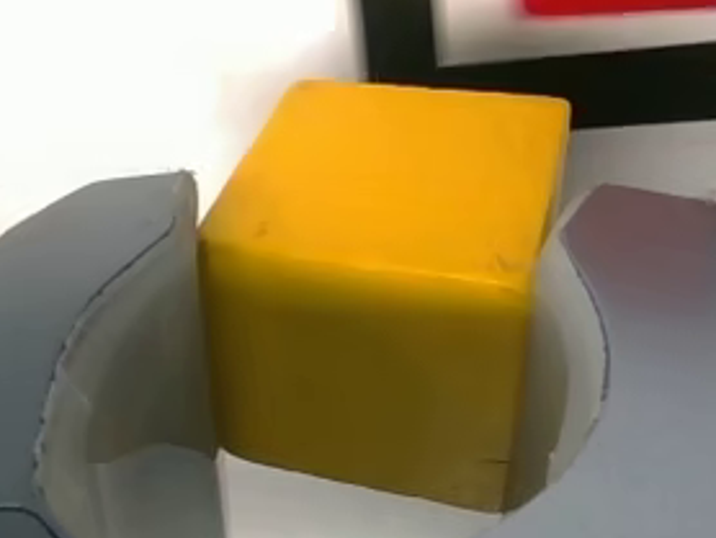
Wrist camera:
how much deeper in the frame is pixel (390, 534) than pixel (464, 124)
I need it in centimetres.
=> Depth difference is 17.8 cm.
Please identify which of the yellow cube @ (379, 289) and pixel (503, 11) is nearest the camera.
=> The yellow cube @ (379, 289) is the nearer one.
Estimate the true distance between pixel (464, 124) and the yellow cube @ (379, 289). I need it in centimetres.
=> I get 3.3 cm.
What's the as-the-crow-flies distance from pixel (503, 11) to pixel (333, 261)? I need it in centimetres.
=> About 12.3 cm apart.
